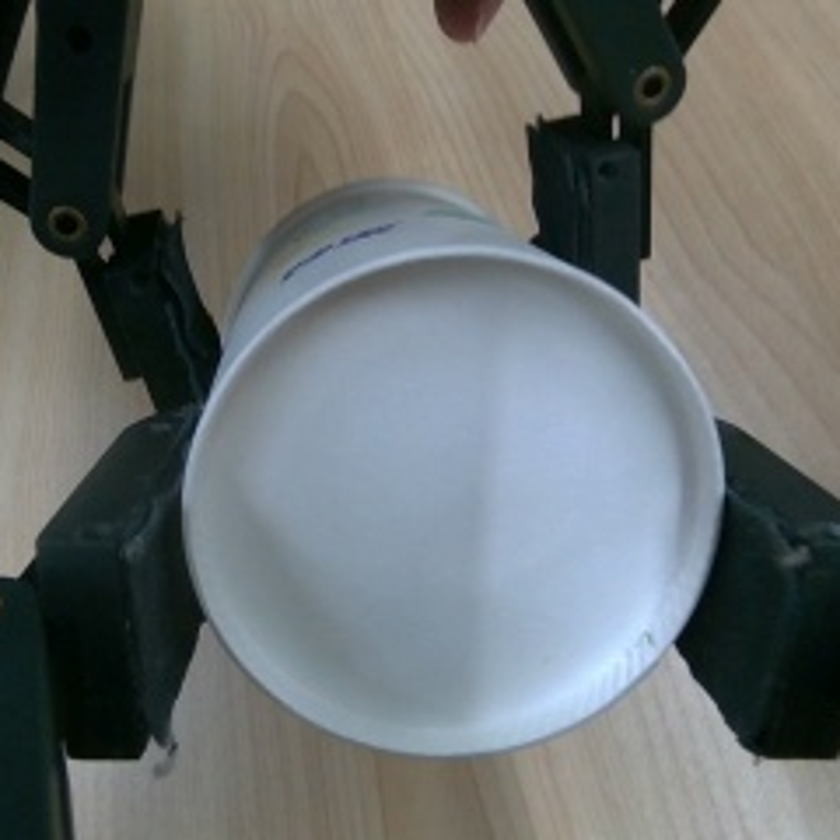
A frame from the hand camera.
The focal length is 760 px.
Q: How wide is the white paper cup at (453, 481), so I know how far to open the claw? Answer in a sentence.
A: A gripper closing on the white paper cup at (453, 481) needs an opening of about 0.051 meters.
